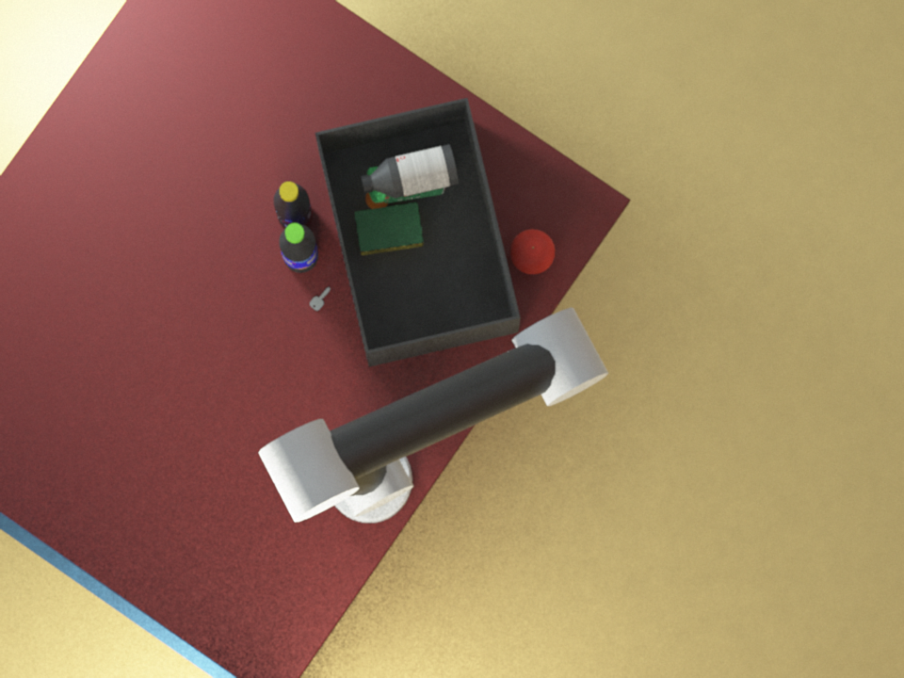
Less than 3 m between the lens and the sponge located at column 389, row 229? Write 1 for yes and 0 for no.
0
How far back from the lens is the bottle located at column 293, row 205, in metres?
5.55 m
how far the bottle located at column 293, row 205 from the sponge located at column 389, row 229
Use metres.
0.21 m
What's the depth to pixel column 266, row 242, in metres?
5.72 m
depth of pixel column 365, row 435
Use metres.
5.09 m
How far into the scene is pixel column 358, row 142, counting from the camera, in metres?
5.72 m
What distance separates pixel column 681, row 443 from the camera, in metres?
6.29 m
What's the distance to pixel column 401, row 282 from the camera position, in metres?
5.71 m
